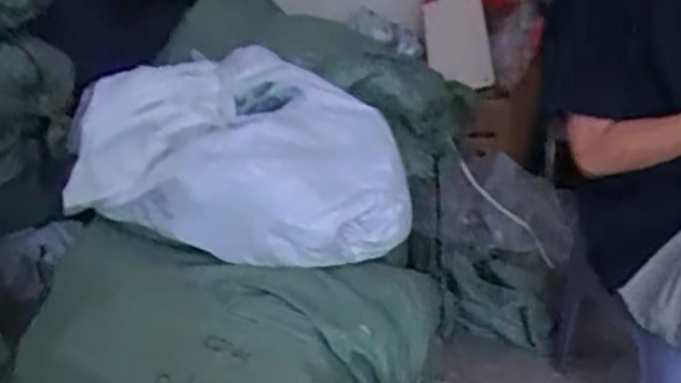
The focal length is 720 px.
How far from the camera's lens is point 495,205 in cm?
178.5

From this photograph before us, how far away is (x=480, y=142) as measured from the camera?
1895 mm

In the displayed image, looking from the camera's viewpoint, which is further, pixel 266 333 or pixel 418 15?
pixel 418 15

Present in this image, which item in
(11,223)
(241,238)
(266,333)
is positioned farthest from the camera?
(11,223)

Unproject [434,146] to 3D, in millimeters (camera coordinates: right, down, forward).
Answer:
(218, -104, 1666)

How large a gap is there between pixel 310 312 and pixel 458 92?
85.4 cm

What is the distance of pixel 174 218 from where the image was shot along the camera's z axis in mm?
1269

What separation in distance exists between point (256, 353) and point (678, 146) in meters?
0.721

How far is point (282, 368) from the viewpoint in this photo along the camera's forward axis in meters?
1.056

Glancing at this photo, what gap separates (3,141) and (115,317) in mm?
859

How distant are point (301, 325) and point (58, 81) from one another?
110.7 cm

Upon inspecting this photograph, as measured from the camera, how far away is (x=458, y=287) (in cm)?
159.2

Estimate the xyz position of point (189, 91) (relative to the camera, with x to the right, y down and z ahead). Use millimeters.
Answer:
(-303, -201, 1437)

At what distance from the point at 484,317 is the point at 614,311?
0.296 meters

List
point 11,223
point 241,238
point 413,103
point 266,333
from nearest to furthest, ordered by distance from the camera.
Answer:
1. point 266,333
2. point 241,238
3. point 413,103
4. point 11,223

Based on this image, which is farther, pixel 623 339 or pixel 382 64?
pixel 382 64

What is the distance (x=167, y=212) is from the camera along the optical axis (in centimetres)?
127.1

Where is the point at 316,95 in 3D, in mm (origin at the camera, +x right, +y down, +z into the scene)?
(-49, -192, 1433)

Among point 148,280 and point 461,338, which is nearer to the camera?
point 148,280

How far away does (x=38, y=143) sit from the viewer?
1844 millimetres

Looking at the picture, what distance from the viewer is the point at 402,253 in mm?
1411

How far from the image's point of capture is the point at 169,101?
4.528ft

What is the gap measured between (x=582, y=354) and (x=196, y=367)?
0.822 meters
